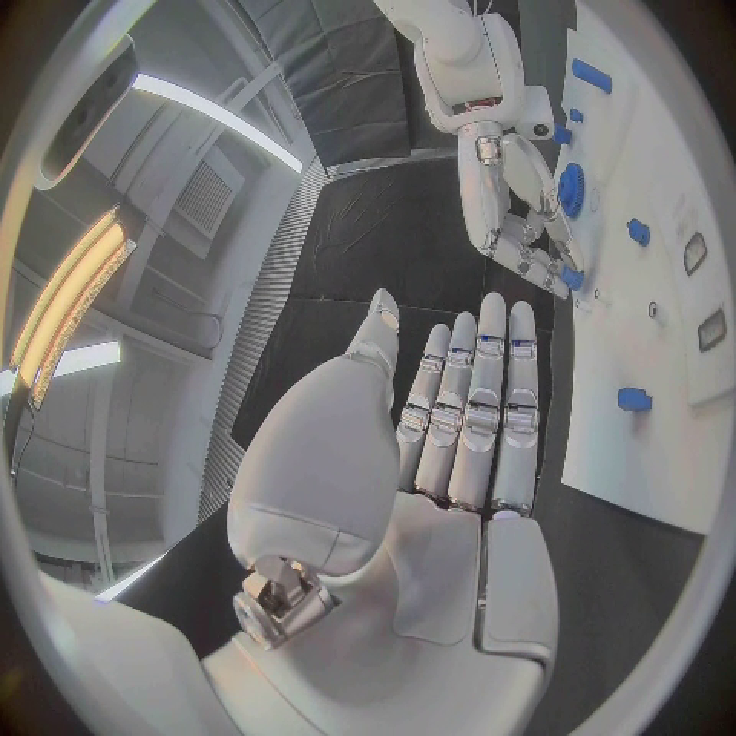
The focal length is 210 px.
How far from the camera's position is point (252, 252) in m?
1.52

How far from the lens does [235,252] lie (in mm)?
1607

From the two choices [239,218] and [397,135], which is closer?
[397,135]

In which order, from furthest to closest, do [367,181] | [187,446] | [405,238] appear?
[187,446] > [367,181] > [405,238]

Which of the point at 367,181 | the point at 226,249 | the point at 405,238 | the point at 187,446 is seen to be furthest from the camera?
the point at 226,249

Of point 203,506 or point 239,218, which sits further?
point 239,218

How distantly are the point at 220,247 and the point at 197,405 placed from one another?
4.197ft

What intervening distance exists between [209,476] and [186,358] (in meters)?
0.85

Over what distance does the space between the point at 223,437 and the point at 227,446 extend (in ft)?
0.29

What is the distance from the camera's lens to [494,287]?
0.67m

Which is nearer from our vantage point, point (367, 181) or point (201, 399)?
point (367, 181)

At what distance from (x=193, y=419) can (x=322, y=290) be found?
56.68 inches

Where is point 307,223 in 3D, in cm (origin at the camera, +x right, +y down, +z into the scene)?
(-43.7, -80.6, 125.3)

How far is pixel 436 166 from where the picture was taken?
90.2cm

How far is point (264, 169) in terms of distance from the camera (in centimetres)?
176.7

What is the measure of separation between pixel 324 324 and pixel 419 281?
453 mm

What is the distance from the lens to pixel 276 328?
1.09 metres

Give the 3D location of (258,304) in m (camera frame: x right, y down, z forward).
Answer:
(-0.781, -0.366, 1.292)

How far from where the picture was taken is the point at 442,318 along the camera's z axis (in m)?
0.73

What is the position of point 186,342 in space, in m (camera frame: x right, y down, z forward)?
(-1.675, -0.201, 1.445)

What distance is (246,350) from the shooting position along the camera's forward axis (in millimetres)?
1241

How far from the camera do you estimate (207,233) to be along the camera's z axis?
1.52m

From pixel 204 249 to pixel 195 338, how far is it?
2.390ft
